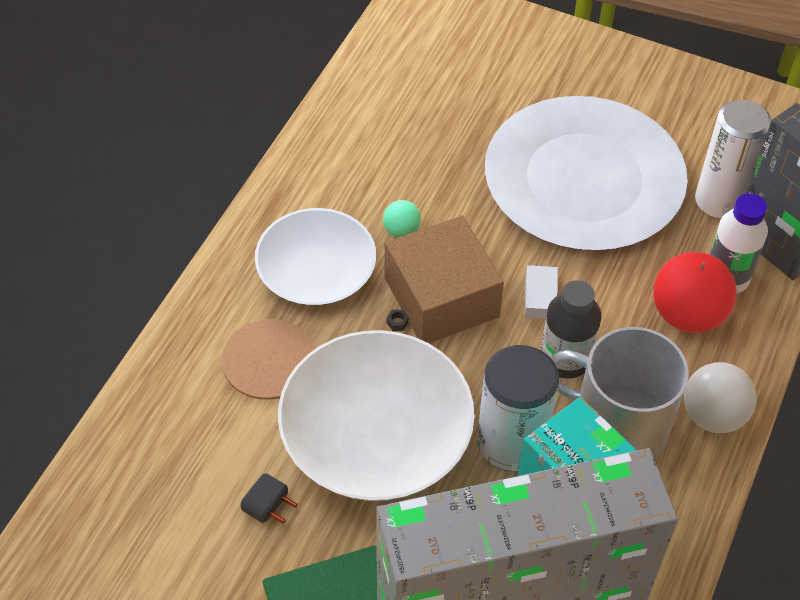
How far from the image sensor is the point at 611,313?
1405 millimetres

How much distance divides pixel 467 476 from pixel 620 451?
211 millimetres

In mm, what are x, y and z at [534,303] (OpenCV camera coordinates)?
(135, 4, 1389)

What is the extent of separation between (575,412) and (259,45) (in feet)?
6.244

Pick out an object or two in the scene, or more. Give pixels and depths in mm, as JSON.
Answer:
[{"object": "nut", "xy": [397, 315], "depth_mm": 1395}, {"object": "coaster", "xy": [264, 357], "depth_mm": 1365}]

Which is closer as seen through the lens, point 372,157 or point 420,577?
point 420,577

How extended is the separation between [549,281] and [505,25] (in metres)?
0.390

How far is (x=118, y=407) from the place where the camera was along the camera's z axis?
4.379ft

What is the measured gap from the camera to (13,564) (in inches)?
48.79

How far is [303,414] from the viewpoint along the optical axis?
1.305m

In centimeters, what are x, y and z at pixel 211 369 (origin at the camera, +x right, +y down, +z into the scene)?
(-18.5, 6.8, 136.1)

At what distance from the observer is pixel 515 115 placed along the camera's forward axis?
1540 millimetres

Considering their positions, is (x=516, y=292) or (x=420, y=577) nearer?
(x=420, y=577)

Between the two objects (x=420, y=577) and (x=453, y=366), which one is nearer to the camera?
(x=420, y=577)

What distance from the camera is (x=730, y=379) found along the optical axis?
1.281 metres

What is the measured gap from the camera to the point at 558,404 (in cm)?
134.2

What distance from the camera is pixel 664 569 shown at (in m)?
1.243

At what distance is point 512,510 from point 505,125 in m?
0.685
